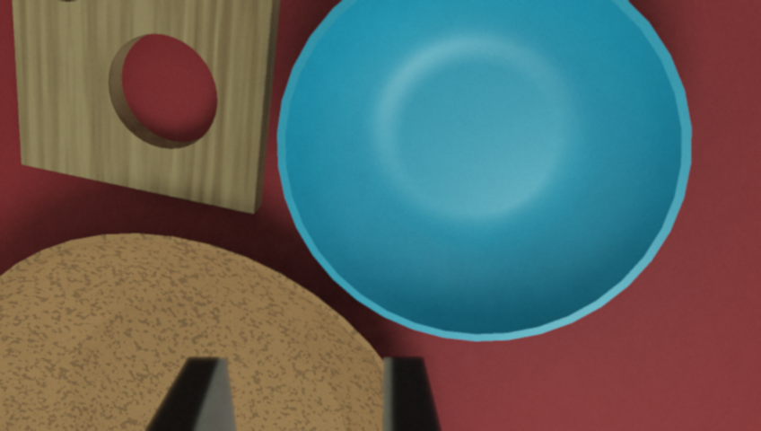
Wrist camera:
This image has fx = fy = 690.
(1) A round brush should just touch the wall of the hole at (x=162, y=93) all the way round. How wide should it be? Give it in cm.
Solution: 5 cm.
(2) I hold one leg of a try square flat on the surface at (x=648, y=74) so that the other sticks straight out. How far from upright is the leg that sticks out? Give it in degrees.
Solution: 56°.
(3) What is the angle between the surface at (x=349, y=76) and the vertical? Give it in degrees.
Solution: 47°.
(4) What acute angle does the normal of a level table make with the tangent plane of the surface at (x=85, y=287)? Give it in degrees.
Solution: 62°.
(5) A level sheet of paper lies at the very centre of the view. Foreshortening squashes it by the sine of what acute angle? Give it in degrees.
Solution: 66°.
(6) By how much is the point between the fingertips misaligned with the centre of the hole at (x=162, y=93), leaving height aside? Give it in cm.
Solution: 11 cm.
